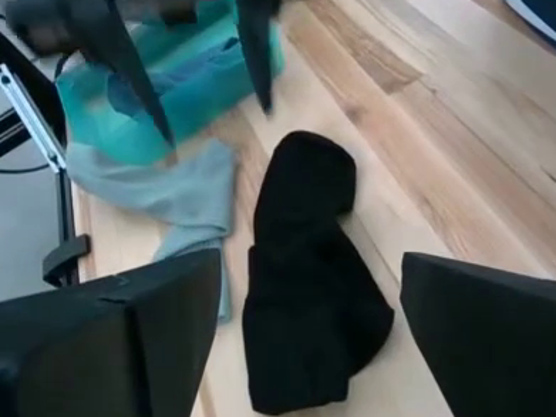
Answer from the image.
direct distance pixel (x=118, y=91)–the black cloth seen at (x=309, y=275) (inches) = 13.5
direct distance pixel (x=391, y=32)–pixel (x=479, y=77) (inches) = 4.8
direct distance pixel (x=535, y=383)–pixel (x=195, y=36) (inches) = 25.0
direct distance pixel (x=435, y=6)–pixel (x=248, y=370) (inches) = 16.5
farther from camera (pixel (x=248, y=370) vs pixel (x=118, y=91)) = pixel (x=118, y=91)
